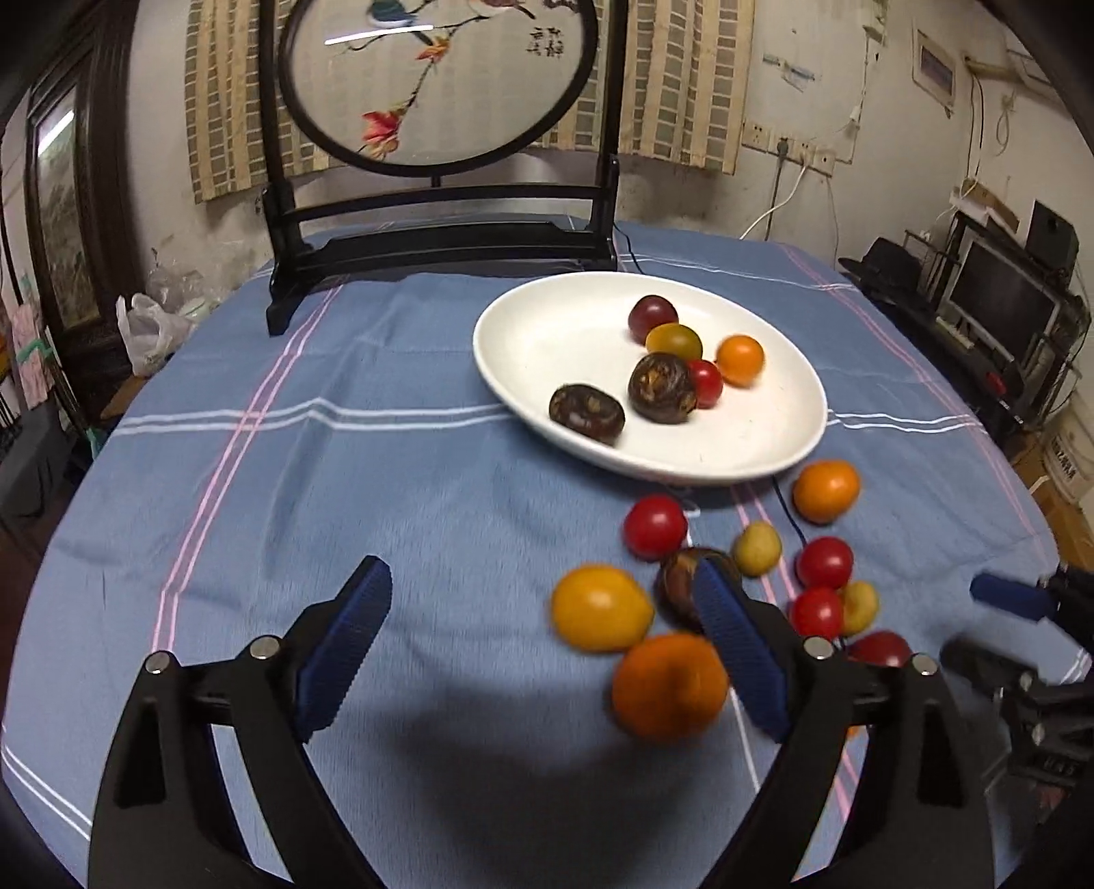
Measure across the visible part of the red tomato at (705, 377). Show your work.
True span ≈ 3.3 cm
Endpoints: (702, 359), (712, 408)
Span in the image = sqrt((712 - 702)^2 + (408 - 359)^2) = 50 px
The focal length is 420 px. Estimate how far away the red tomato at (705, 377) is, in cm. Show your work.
Distance = focal length * true span / span in the image = 420 * 3.3 / 50 = 27.7 cm
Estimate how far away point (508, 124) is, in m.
0.31
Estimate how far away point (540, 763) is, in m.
0.13
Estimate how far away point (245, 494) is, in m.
0.20
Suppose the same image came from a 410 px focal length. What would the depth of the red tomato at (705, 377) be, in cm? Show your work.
Distance = focal length * true span / span in the image = 410 * 3.3 / 50 = 27.1 cm
